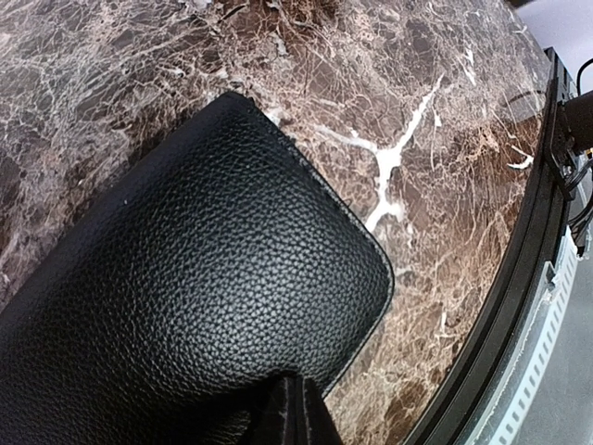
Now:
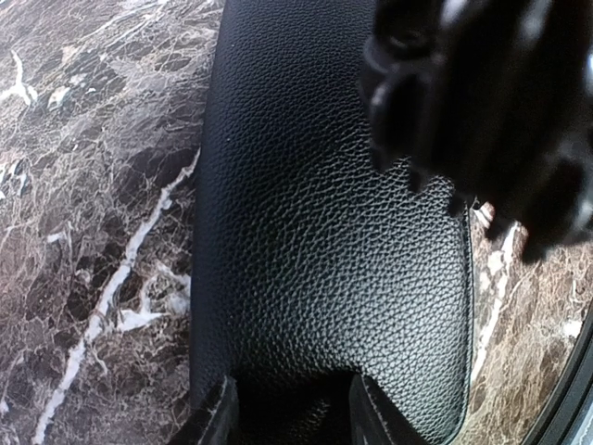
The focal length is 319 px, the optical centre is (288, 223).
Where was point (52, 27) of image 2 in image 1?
out of view
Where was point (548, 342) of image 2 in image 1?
[398, 388]
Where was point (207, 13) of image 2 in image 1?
[11, 13]
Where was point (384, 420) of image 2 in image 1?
on the gripper
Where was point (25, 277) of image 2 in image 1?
out of view
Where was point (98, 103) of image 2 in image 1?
out of view
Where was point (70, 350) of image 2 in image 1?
out of view
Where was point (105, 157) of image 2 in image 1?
out of view
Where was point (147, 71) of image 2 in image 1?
out of view
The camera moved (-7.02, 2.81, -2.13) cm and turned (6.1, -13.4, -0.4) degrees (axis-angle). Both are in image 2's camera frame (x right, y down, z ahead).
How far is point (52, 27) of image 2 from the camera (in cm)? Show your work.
Same point in image 1: out of view, so can't triangulate
Depth by eye ≈ 14.9 cm
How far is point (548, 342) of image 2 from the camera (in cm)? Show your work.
Same point in image 1: (398, 388)
Lens distortion: too large to triangulate
Depth by eye ≈ 13.8 cm
